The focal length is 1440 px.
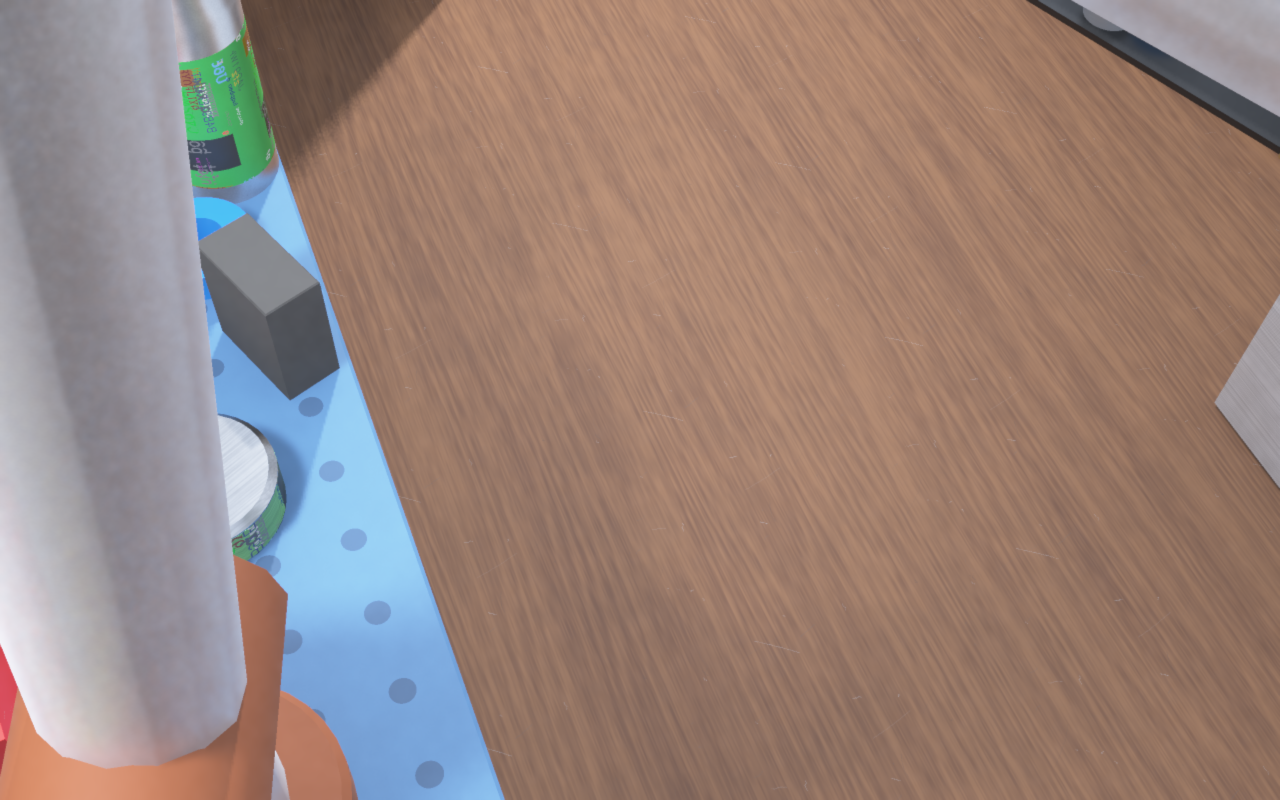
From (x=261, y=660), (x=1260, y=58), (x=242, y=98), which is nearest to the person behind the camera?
(x=1260, y=58)

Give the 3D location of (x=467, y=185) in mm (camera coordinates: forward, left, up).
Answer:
(1747, 209, 260)

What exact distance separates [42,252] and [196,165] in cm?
60.7

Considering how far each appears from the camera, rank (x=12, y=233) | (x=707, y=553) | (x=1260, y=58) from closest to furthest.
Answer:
(x=1260, y=58) → (x=12, y=233) → (x=707, y=553)

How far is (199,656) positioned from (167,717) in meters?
0.031

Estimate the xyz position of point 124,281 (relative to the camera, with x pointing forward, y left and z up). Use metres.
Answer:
(0.314, 0.112, 0.026)

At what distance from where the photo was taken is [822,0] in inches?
77.50

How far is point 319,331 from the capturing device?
792 millimetres

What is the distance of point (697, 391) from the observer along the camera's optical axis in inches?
62.06

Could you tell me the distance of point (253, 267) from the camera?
77.0 cm

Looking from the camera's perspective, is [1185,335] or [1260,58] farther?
[1185,335]

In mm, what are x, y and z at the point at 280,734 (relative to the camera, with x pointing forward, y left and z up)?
(662, 165, -154)

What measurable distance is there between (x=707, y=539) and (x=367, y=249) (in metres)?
0.545

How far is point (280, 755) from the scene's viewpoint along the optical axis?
656 millimetres

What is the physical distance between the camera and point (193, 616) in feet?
1.461

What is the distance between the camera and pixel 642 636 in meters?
1.402

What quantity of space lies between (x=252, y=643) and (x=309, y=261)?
0.369 metres

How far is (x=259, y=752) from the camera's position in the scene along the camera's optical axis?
0.542 meters

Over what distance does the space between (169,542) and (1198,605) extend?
1.255m

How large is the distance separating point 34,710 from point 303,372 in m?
0.339

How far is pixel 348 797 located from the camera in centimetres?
64.8

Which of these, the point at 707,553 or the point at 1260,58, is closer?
the point at 1260,58

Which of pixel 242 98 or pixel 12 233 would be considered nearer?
pixel 12 233
